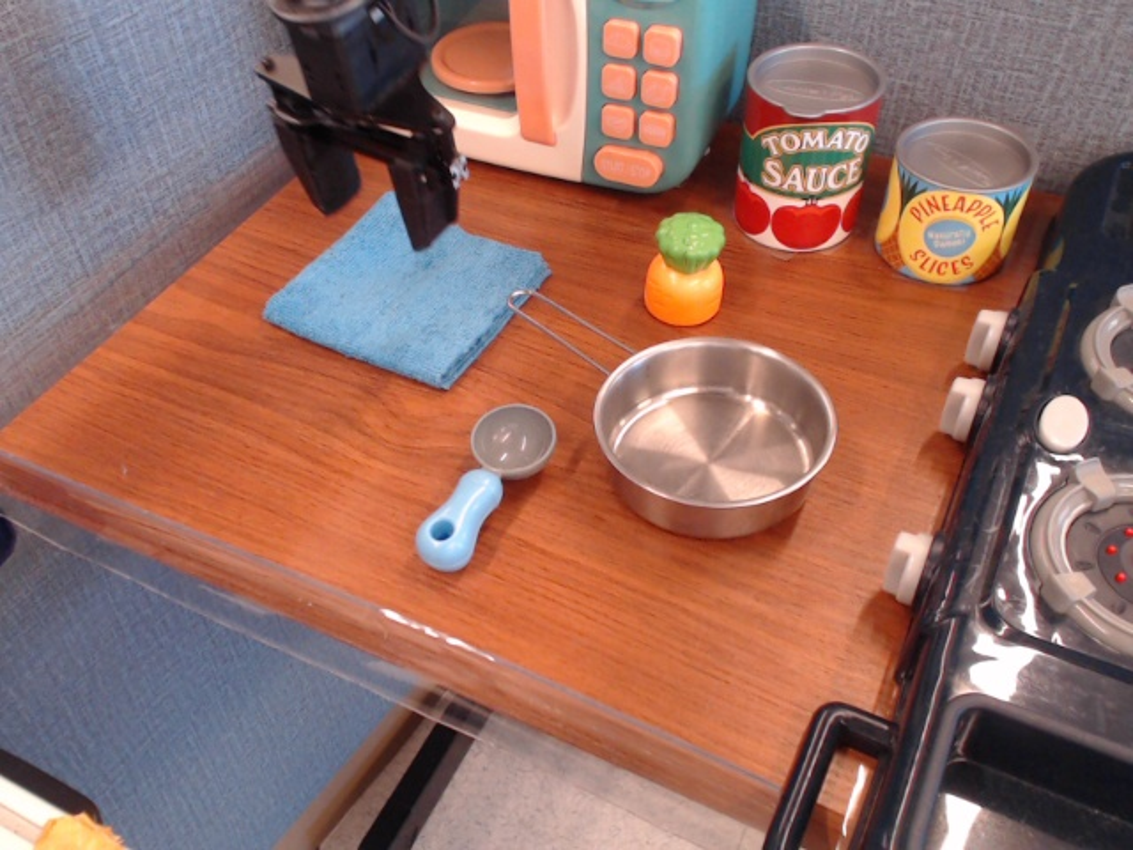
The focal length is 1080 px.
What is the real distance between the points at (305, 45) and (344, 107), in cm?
2.7
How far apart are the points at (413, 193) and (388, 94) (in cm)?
4.1
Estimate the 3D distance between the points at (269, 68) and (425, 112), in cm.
8.2
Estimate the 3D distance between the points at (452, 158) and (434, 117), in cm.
1.9
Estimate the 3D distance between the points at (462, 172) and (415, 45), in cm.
5.5
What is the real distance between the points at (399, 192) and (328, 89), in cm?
4.8
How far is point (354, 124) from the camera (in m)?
0.46
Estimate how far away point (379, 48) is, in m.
0.42
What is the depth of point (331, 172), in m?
0.49
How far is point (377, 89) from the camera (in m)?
0.43
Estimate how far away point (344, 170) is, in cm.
49.3
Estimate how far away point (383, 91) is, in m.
0.43
